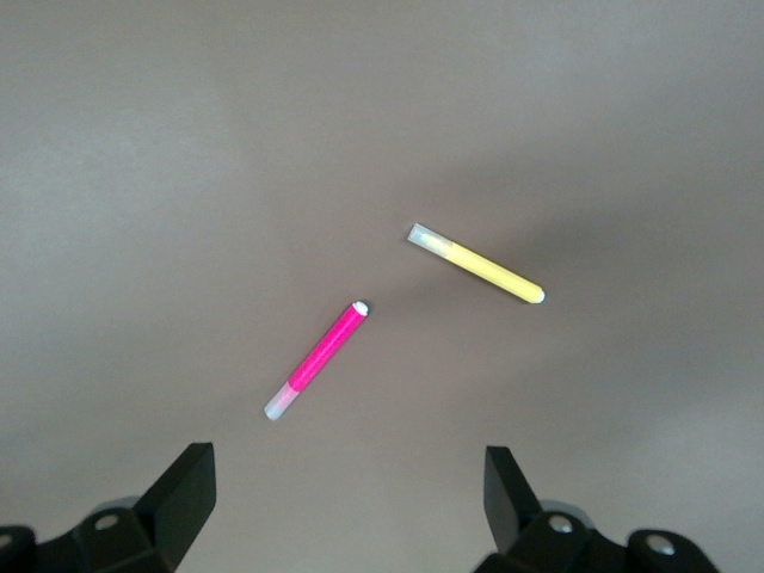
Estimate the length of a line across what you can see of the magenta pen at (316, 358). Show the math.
True span: about 13.8 cm
Edge pixels: (267, 417), (364, 303)
Apparent span = sqrt((364 - 267)^2 + (417 - 303)^2) = 150 px
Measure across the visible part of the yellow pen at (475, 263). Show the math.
True span: about 13.3 cm
Edge pixels: (411, 230), (543, 299)
Apparent span = sqrt((543 - 411)^2 + (299 - 230)^2) = 149 px
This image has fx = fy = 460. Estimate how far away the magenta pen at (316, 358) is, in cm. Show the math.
Distance = focal length * true span / apparent span = 460 * 13.8 / 150 = 42.3 cm
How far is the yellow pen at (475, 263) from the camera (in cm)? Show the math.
Distance = focal length * true span / apparent span = 460 * 13.3 / 149 = 41.1 cm
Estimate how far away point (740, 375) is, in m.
0.463
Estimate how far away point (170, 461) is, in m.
0.424
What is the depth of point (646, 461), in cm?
48.2
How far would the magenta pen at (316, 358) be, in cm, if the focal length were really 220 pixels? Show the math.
Distance = focal length * true span / apparent span = 220 * 13.8 / 150 = 20.2 cm
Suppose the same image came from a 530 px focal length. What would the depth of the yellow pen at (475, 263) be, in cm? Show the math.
Distance = focal length * true span / apparent span = 530 * 13.3 / 149 = 47.3 cm
